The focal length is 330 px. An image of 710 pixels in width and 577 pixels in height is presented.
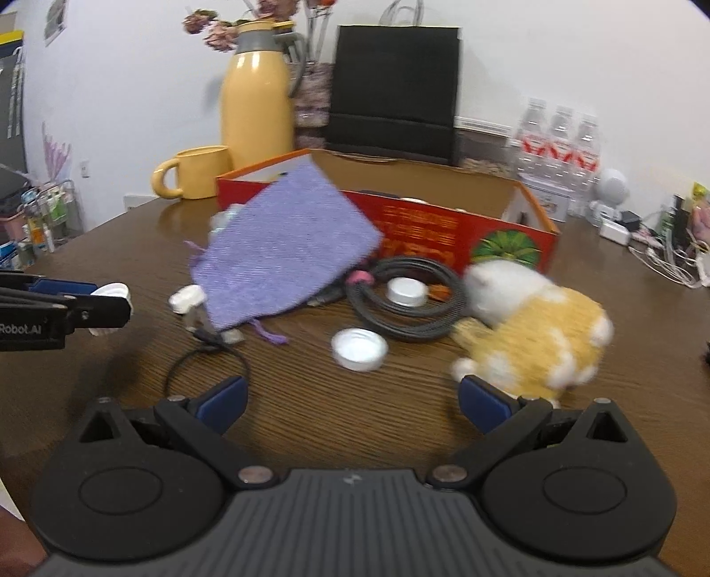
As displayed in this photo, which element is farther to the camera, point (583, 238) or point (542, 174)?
point (542, 174)

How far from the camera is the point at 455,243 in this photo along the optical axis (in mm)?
264

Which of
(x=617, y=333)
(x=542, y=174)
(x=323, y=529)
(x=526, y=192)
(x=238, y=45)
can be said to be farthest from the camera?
(x=542, y=174)

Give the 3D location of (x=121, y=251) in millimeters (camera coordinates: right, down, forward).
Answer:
(-278, -54, 323)

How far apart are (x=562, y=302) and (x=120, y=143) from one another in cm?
145.6

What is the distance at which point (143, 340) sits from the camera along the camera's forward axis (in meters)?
0.204

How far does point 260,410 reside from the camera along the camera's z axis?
0.550ft

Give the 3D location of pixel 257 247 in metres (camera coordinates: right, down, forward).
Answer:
(-0.077, -0.039, 0.254)

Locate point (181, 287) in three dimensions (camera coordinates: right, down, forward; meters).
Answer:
(-0.152, -0.008, 0.265)

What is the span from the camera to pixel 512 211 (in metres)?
0.406

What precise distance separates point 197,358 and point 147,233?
272mm

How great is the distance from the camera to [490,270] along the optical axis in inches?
8.79

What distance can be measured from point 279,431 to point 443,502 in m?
0.127

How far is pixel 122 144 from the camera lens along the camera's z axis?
3.168 ft

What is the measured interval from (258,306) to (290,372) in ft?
0.212

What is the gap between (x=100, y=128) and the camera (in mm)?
968

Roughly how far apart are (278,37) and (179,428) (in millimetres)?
615

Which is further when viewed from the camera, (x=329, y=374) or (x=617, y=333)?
(x=617, y=333)

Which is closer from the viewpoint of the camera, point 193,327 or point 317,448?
point 317,448

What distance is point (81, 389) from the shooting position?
0.517 feet

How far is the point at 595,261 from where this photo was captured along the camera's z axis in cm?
38.3

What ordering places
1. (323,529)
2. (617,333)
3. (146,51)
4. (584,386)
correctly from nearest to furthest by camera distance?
1. (323,529)
2. (584,386)
3. (617,333)
4. (146,51)

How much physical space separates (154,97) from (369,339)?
45.59 inches
